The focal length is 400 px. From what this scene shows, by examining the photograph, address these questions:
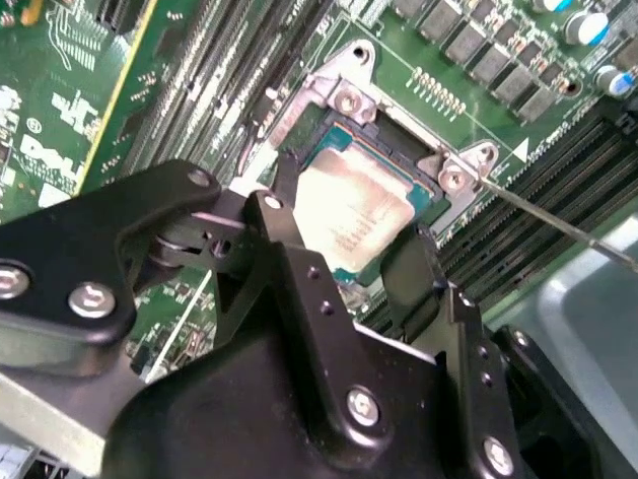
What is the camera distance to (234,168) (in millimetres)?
149

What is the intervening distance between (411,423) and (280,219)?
5.4 centimetres

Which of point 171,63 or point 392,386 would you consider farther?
point 171,63

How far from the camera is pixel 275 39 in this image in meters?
0.124

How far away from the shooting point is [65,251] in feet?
0.211

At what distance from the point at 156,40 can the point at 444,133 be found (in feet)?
0.308

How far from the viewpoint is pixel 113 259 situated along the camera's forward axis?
68 mm

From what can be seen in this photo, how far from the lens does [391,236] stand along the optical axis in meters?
0.154

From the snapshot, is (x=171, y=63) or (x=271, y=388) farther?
(x=171, y=63)

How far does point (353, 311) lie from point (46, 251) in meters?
0.138

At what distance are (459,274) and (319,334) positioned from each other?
0.383 feet

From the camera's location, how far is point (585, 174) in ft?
0.462

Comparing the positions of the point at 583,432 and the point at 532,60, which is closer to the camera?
the point at 583,432

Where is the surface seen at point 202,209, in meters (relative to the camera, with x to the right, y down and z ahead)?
(-0.029, -0.007, 0.099)

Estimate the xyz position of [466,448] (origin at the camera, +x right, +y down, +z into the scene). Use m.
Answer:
(0.025, 0.036, 0.068)

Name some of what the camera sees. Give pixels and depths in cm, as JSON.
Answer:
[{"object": "cpu", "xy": [351, 215], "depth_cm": 15.0}]

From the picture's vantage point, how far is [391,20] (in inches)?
4.74

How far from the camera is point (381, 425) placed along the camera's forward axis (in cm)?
6.0
